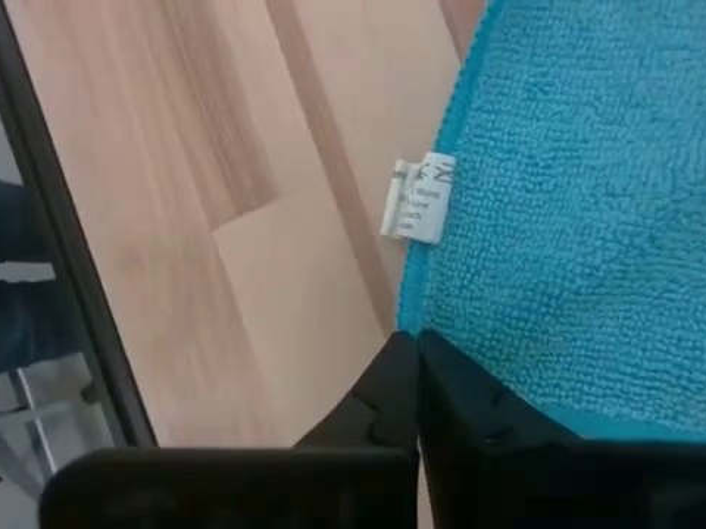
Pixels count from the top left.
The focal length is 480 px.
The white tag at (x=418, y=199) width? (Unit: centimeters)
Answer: 1.5 cm.
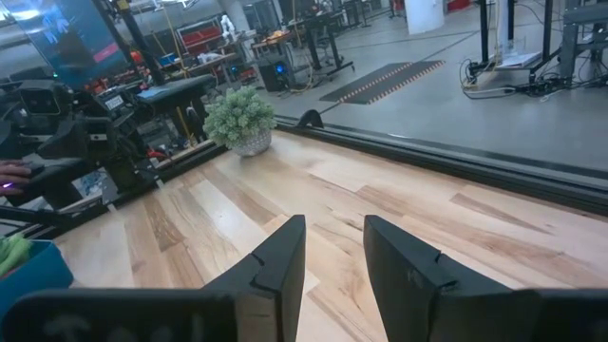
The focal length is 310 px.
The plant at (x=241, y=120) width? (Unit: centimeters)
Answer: 14.1 cm.
